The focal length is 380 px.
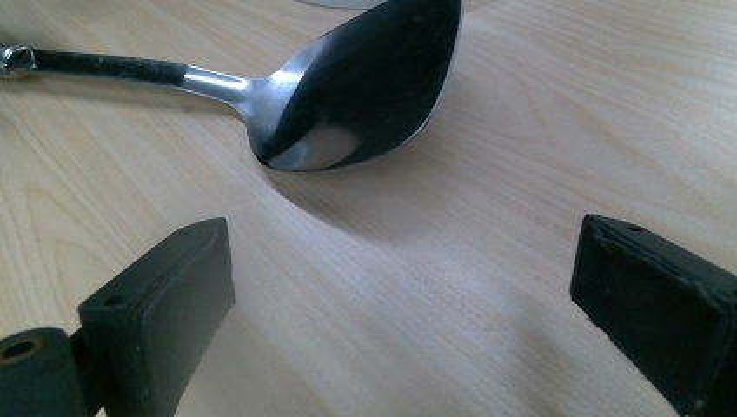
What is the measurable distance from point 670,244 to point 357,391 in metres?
0.090

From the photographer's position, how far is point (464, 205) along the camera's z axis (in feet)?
0.461

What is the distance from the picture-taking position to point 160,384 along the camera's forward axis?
0.208 feet

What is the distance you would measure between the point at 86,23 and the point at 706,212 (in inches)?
13.43

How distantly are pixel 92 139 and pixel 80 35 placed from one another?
0.099 metres

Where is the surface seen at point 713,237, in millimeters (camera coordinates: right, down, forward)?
(113, 9, 122)

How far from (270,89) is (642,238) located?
5.99 inches

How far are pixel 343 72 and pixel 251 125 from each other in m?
0.057

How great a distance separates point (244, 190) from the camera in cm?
15.9

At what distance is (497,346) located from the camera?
0.116m

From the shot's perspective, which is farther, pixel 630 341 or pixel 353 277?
pixel 353 277

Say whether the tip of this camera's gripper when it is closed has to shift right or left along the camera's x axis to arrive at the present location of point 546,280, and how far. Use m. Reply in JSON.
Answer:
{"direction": "right", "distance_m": 0.050}

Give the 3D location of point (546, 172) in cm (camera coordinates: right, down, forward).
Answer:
(6.8, -1.4, 14.2)

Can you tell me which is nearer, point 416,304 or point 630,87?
point 416,304

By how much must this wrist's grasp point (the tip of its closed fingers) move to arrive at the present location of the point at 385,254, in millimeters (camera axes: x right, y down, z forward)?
(-3, 8, 23)

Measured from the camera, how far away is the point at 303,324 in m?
0.128

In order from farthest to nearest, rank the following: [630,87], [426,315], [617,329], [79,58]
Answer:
[79,58] > [630,87] > [426,315] > [617,329]

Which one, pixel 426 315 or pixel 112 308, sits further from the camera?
pixel 426 315

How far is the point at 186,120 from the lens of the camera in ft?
0.606

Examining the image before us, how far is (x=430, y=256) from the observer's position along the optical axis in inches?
5.23

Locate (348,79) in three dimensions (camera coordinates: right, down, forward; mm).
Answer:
(-7, -46, 133)

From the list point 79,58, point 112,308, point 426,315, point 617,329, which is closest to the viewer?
point 112,308

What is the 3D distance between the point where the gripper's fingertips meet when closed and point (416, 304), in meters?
0.028

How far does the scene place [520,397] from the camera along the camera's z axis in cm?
10.8

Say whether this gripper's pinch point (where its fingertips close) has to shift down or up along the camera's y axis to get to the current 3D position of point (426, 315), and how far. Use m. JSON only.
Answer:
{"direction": "down", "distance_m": 0.026}

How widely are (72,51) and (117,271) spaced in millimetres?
168

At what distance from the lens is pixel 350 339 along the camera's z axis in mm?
123
